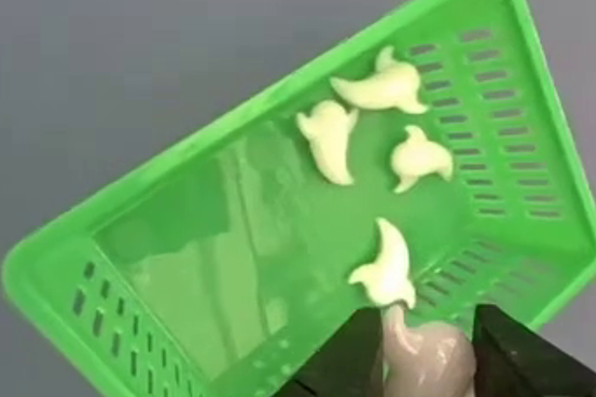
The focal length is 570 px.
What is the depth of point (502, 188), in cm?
21.5
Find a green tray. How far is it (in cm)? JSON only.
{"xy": [179, 287], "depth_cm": 18.6}
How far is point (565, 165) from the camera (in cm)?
19.0
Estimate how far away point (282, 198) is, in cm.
19.7
